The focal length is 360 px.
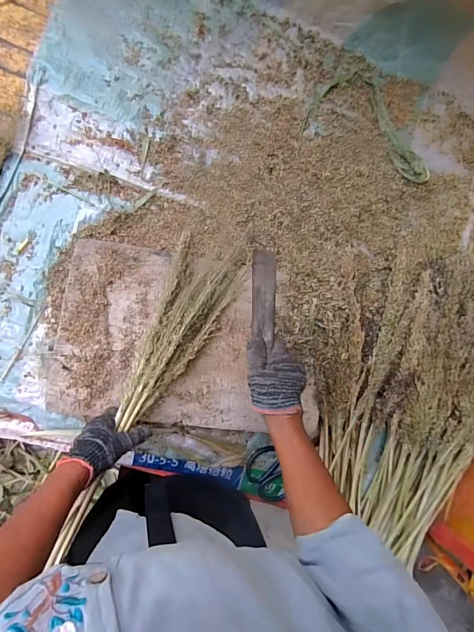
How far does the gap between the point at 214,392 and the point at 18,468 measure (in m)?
0.873

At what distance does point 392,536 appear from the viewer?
692 millimetres

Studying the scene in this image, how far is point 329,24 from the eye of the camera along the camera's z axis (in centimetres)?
74.1

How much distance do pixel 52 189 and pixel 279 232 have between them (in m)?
0.432

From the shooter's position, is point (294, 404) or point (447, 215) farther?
point (447, 215)

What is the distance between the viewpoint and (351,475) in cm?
72.1

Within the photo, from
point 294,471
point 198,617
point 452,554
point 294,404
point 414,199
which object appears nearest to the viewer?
point 198,617

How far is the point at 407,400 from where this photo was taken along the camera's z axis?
0.677 m

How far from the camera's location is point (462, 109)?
2.633 feet

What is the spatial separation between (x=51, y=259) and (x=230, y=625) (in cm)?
61.4

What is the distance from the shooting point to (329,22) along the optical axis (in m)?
0.738

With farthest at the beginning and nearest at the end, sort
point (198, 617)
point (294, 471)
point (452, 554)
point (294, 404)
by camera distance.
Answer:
point (452, 554), point (294, 404), point (294, 471), point (198, 617)

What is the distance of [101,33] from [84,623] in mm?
885

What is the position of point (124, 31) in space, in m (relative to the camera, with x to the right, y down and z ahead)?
(-0.217, -0.549, 0.702)

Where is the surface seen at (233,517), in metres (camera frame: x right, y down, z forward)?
(-0.005, 0.329, 0.596)

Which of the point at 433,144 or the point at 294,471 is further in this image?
the point at 433,144

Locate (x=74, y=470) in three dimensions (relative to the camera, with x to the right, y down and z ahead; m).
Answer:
(-0.206, 0.196, 0.460)

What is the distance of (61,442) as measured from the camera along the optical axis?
67.0 cm

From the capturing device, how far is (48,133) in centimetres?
67.1

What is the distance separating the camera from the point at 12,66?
67.4 cm

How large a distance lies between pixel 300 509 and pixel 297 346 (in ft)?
0.973

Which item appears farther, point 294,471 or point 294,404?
point 294,404

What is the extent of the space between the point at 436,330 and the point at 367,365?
0.481 feet
